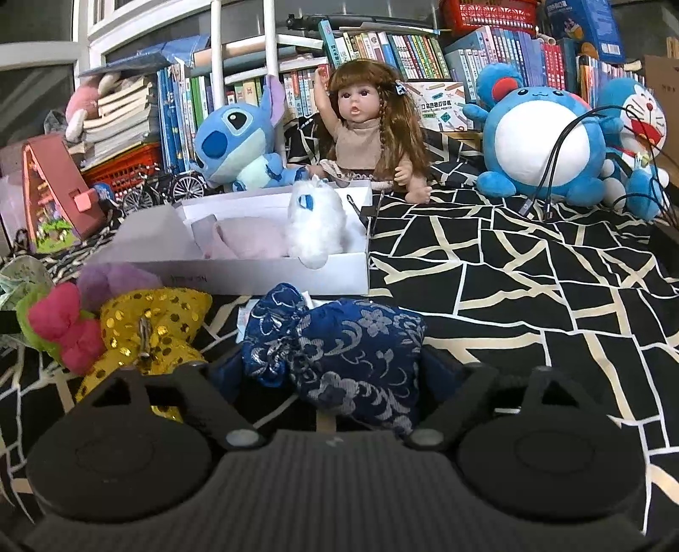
Prompt: Which is farther out, the blue brocade pouch or the bow?
Response: the bow

Prompt: How much does the blue brocade pouch measure along its longest side, in mm?
Response: approximately 83 mm

Prompt: What's the length of the vector from the white plush at (316, 225) to the blue brocade pouch at (340, 353), in mm?
Response: approximately 122 mm

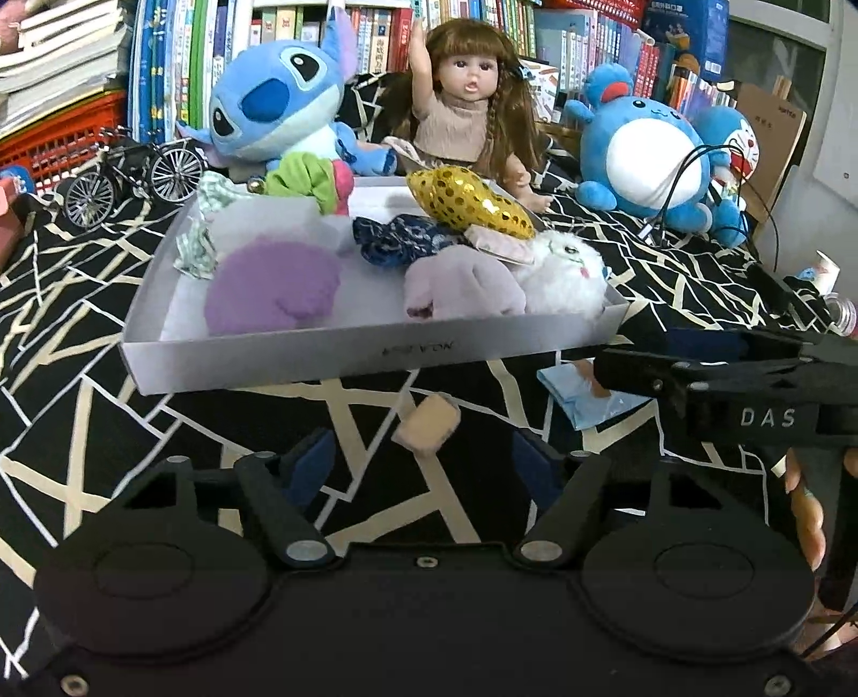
Prompt: Which is farther out, the gold sequin bow or the blue alien plush at (279, 108)?
Response: the blue alien plush

Prompt: What's the length of the vector from the round blue plush at (644, 155) to the purple pompom at (273, 287), in mm?
Response: approximately 491 mm

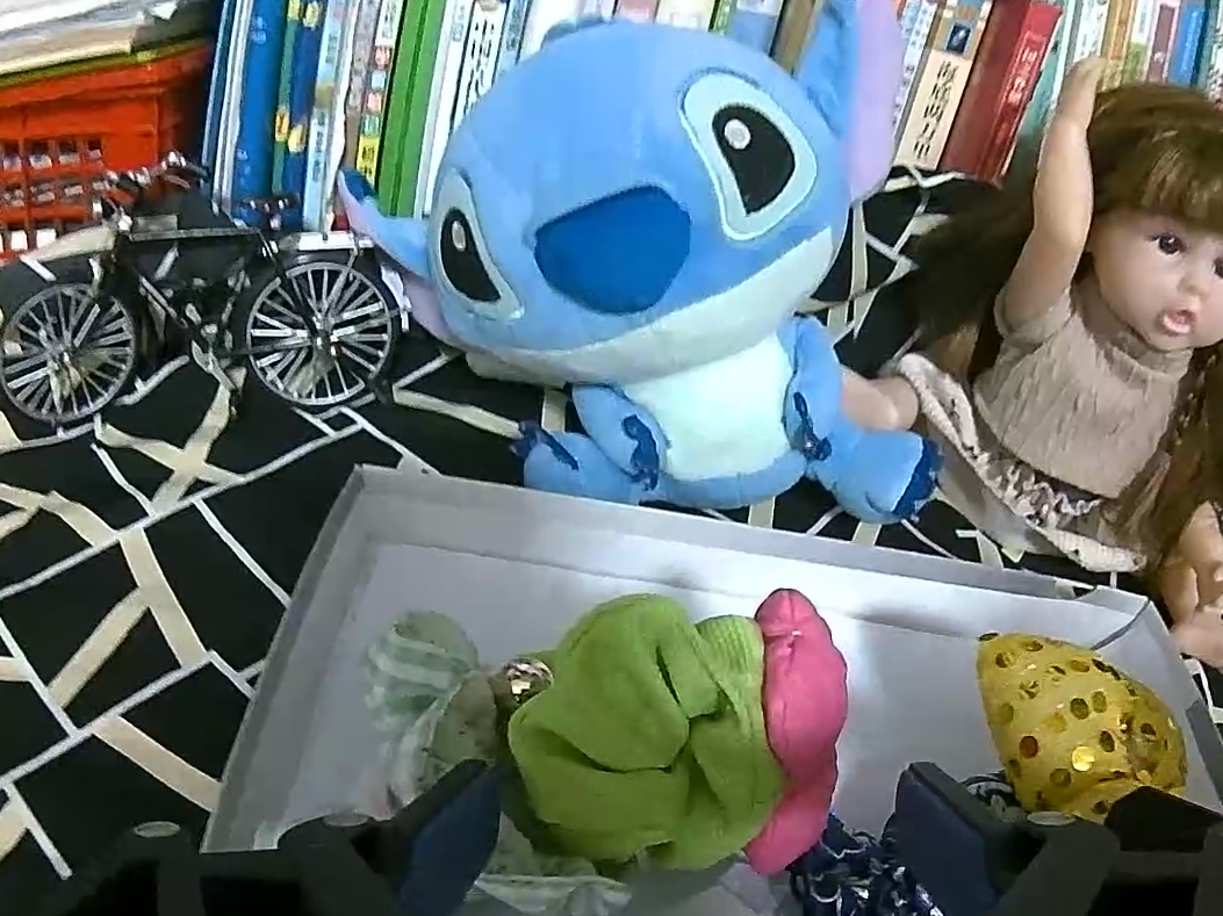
Prompt: Which is farther out, the red basket or the pink scrunchie at (803, 694)?
Response: the red basket

Prompt: What's the length of the vector from the model bicycle at (199, 311) to the white box at (337, 578), in mm?
Response: approximately 160 mm

